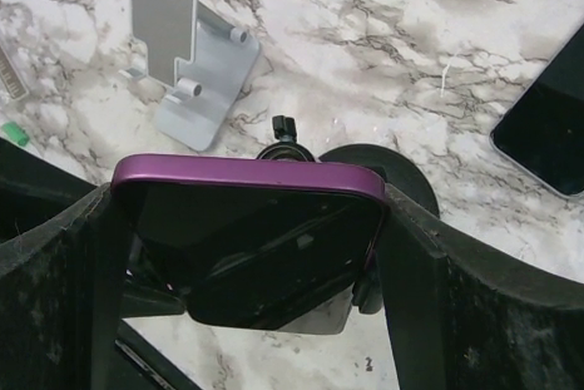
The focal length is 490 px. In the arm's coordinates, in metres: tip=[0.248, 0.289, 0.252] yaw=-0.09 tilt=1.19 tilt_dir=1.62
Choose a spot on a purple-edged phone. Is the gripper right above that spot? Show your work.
Purple-edged phone: pixel (257, 242)
Going straight down, the gripper lands at: (251, 197)
Offset right in the image ≈ 0.001 m
Offset up in the image ≈ -0.013 m
Image right, in the arm's axes = (cos(yaw), sin(yaw)) = (cos(-0.09), sin(-0.09)) = (0.996, -0.090)
Image up, in the arm's axes = (-sin(yaw), cos(yaw)) = (0.090, 0.996)
Move = offset right × image right + offset up × image up = 0.001 × (0.996, -0.090) + (-0.013) × (0.090, 0.996) = (0.000, -0.013) m
New position = tip + move = (0.248, 0.289) + (0.000, -0.013) = (0.248, 0.276) m
Length of the move = √(0.000² + (-0.013)²) = 0.013 m
Lined up (within 0.02 m)? 0.013 < 0.02, so yes
